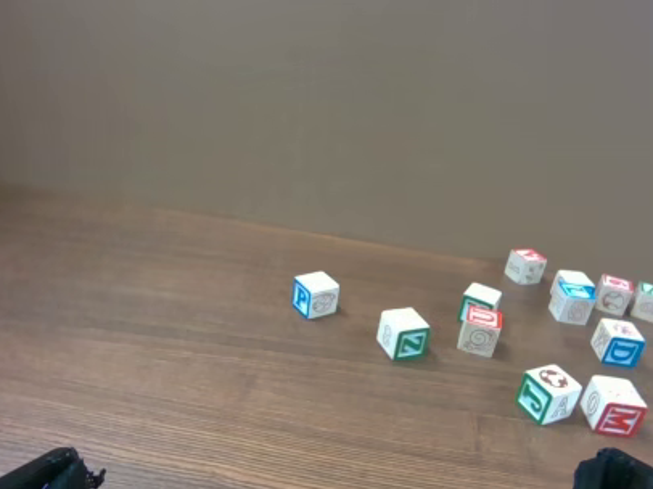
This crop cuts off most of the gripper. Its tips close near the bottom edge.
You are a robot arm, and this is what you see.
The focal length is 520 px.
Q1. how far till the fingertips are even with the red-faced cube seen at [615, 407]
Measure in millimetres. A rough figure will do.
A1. Around 228 mm

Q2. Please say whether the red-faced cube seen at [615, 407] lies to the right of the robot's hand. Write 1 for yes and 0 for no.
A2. 1

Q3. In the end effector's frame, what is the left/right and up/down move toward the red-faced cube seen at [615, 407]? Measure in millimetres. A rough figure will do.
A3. 196 mm right and 167 mm down

